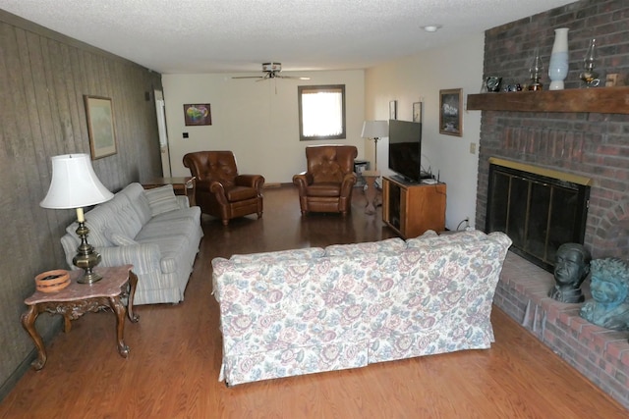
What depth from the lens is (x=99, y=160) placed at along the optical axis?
4.45 meters

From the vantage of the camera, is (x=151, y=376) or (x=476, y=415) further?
(x=151, y=376)

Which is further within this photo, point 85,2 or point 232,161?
point 232,161

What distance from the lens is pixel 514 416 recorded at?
7.52 ft

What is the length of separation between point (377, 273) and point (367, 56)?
4.28 metres

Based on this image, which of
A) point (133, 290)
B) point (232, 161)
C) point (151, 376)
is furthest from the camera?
point (232, 161)

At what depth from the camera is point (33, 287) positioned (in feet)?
9.94

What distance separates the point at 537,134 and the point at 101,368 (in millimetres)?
3645

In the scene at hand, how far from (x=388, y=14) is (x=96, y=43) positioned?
2.84 m

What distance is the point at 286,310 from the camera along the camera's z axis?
2.48m

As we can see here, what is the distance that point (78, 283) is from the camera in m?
2.92

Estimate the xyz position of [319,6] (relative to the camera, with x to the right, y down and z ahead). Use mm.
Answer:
(35, -1328, 2855)

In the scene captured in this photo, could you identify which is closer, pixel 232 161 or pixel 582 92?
pixel 582 92

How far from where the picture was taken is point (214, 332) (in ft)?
10.7

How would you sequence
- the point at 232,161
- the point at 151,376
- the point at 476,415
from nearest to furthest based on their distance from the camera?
the point at 476,415, the point at 151,376, the point at 232,161

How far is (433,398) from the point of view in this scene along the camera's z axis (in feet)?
8.05

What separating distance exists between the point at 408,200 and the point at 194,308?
2.68 m

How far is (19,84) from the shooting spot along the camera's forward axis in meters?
3.01

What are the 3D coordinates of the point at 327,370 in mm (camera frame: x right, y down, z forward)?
(82, 992, 2693)

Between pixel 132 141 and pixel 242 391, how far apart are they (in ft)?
13.8

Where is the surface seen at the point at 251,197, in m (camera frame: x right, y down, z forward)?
(-0.92, -0.17, 6.35)

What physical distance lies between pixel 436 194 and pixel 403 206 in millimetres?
405

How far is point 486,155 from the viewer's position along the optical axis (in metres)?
4.36
